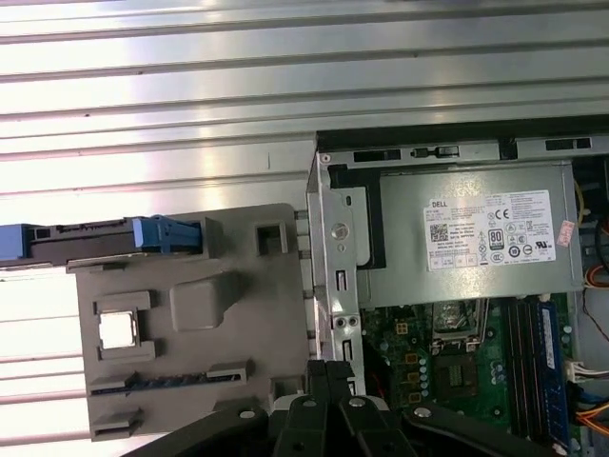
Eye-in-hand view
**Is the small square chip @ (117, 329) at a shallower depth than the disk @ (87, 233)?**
No.

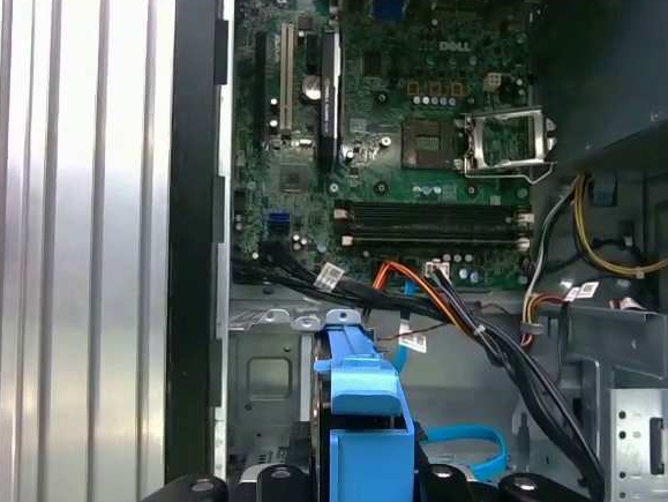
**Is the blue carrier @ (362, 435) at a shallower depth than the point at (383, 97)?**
Yes.

